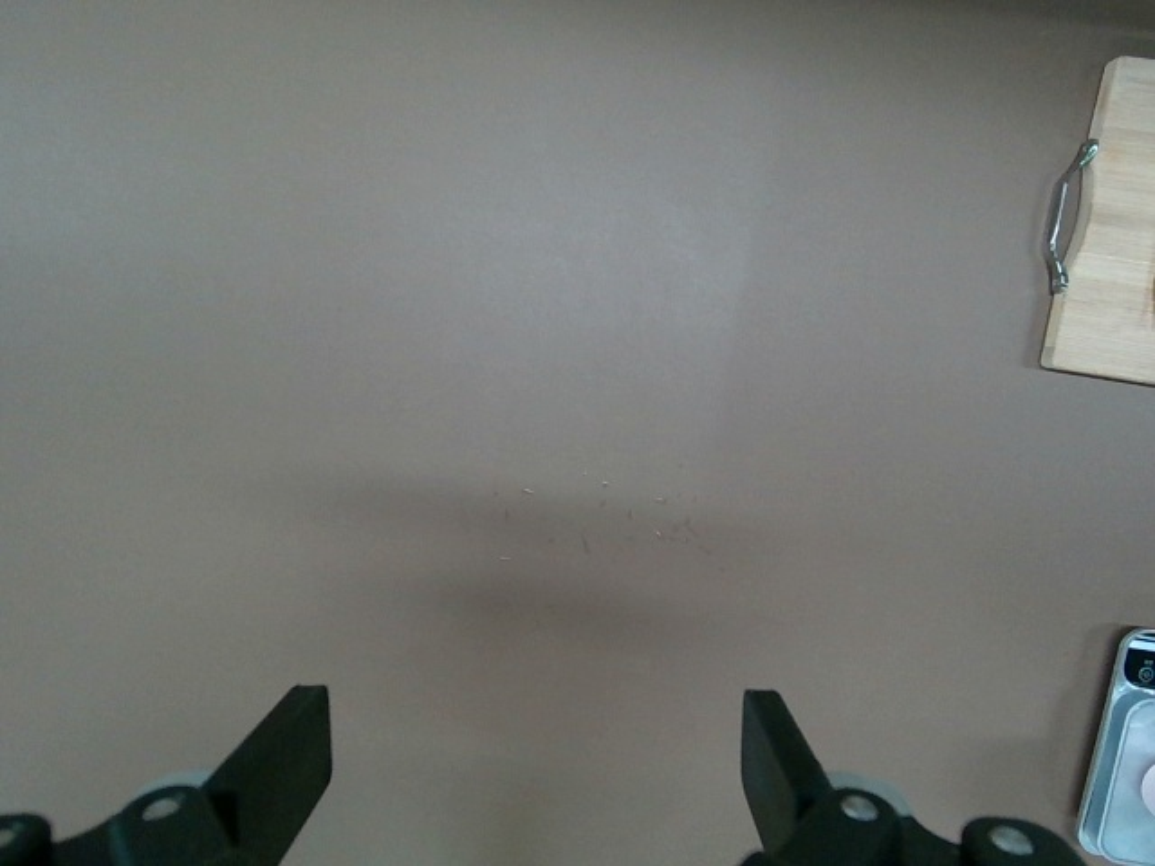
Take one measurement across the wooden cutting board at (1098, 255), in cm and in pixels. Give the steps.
Actual span ≈ 21.8 cm
Opposite edges: (1098, 98), (1098, 376)
Span in pixels = 376 − 98 = 278 px
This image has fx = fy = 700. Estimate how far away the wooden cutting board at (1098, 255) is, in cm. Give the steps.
Depth = focal length × actual span ÷ span in pixels = 700 × 21.8 ÷ 278 = 54.9 cm
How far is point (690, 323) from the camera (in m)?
0.57
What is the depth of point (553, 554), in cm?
58.9
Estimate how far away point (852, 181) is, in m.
0.55
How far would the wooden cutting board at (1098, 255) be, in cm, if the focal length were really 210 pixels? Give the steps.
Depth = focal length × actual span ÷ span in pixels = 210 × 21.8 ÷ 278 = 16.5 cm
